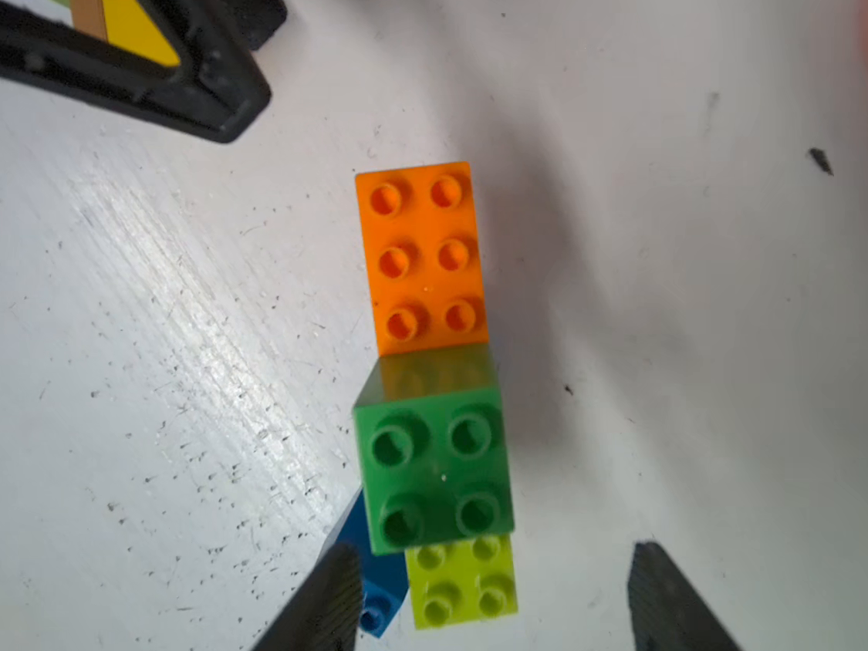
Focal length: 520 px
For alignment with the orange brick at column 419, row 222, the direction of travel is left.
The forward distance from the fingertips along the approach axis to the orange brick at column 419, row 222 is 0.07 meters.
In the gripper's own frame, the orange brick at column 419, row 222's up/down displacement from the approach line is 0.04 meters up.
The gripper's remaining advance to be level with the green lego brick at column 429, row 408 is 0.02 meters.
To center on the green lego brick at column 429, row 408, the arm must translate left.
